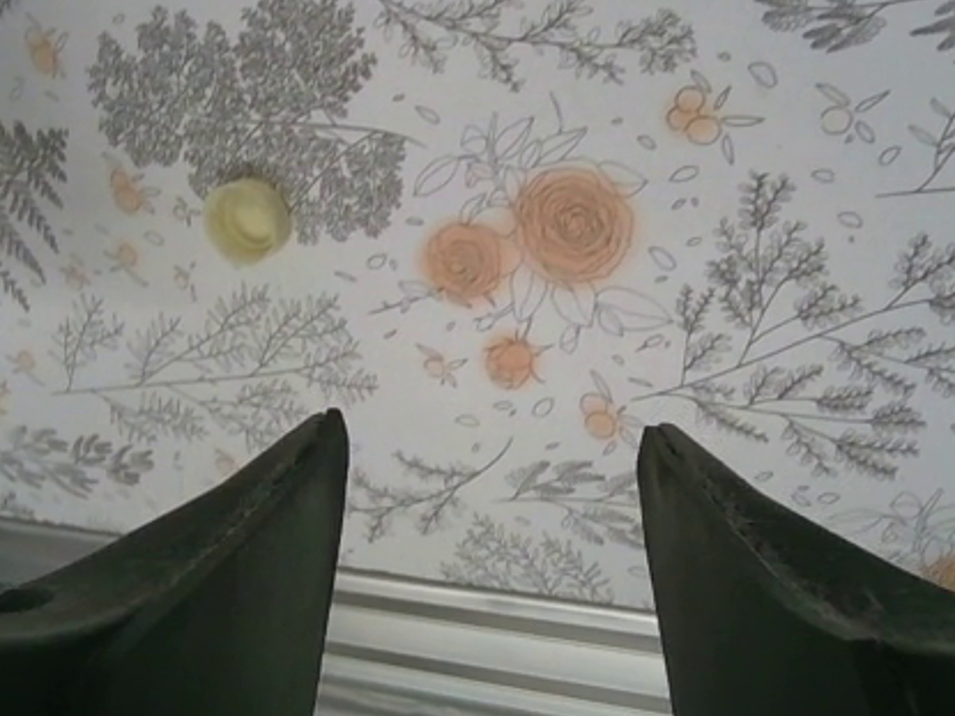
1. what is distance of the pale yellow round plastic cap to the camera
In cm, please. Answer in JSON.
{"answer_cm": 33.0}
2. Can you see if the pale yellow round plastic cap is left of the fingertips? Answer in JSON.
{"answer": true}
